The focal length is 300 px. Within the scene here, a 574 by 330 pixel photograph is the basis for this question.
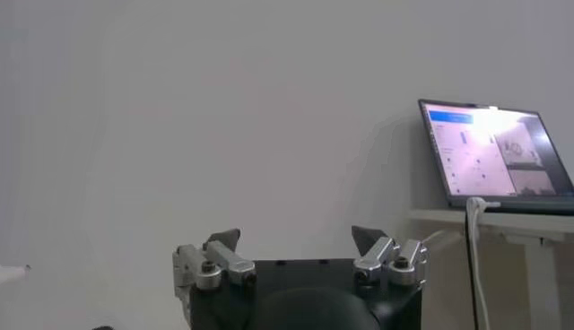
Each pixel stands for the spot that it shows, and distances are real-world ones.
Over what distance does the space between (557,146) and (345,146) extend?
68.4cm

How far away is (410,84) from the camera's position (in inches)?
29.08

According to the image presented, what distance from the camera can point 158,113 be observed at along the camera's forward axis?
0.560 m

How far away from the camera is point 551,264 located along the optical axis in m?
0.486

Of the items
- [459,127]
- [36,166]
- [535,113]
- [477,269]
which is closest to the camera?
[477,269]

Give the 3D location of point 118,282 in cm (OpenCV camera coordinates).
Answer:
(-29.7, 19.4, 51.0)

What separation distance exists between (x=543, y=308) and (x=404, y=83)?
528 millimetres

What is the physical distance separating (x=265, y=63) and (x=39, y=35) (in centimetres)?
40.5

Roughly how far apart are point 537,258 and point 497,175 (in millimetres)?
207

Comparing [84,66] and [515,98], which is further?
[515,98]

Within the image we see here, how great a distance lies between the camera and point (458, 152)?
0.652 meters

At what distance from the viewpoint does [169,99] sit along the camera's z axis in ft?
1.865

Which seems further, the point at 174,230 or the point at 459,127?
the point at 459,127

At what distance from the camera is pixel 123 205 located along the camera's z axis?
1.724 feet

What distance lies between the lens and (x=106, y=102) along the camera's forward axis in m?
0.535

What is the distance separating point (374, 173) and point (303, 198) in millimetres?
182

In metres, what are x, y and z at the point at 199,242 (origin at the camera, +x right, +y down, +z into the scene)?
(-0.169, 0.136, 0.554)

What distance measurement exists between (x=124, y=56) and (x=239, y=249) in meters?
0.425

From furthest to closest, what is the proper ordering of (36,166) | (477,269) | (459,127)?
(459,127) > (36,166) > (477,269)

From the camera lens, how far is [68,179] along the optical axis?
0.506 m

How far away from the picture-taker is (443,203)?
718 millimetres

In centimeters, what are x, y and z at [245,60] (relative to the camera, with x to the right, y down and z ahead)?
(-9.3, -23.1, 62.1)
